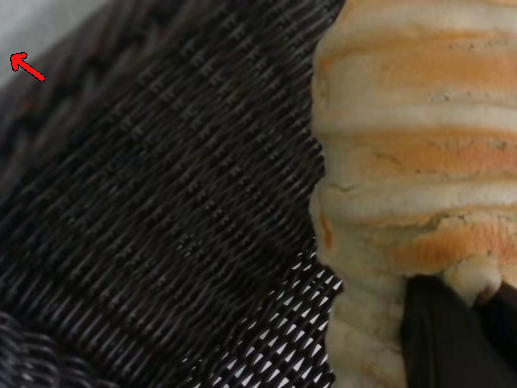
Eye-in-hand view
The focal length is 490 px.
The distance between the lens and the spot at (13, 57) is 215 mm.
